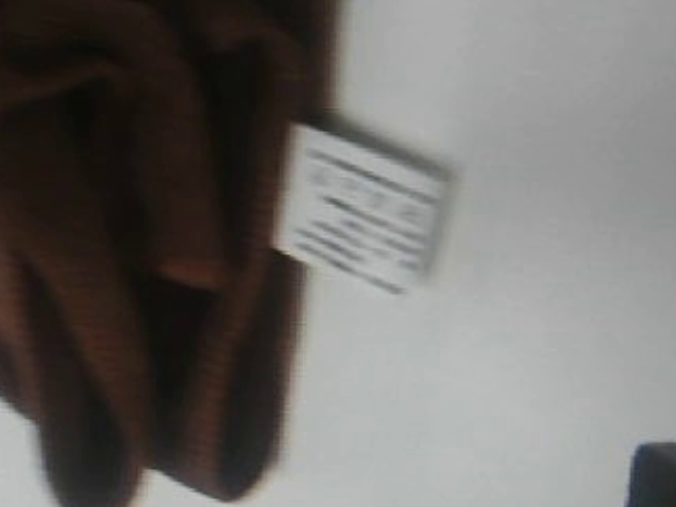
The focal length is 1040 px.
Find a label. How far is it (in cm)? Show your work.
Location: (361, 209)
Edges: (336, 272), (376, 149)
Size in the image = sqrt((376 - 336)^2 + (272 - 149)^2) = 129 px
Real size ≈ 2.3 cm
Distance from the camera = focal length * real size / size in the image = 1040 * 2.3 / 129 = 18.5 cm
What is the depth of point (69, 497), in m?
0.202
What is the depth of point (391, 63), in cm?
17.7
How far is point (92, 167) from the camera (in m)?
0.195
